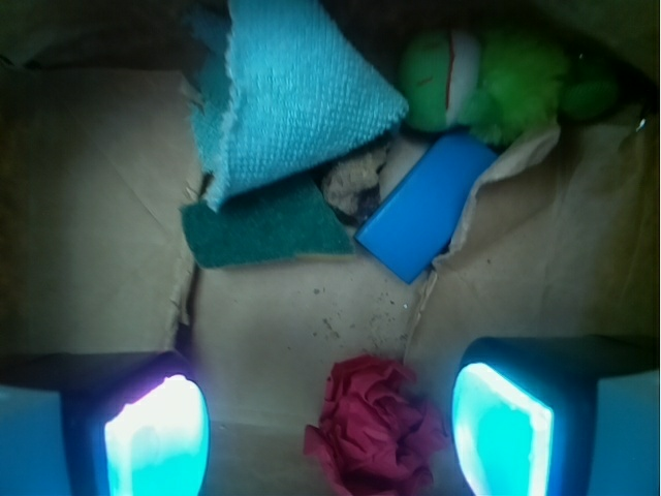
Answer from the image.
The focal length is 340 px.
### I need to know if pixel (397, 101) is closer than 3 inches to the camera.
no

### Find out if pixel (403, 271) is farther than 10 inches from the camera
no

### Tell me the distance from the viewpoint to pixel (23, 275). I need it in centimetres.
16.1

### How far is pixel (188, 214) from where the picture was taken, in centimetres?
12.5

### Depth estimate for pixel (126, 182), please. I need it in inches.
6.2

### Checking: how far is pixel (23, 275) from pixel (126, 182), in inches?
2.9

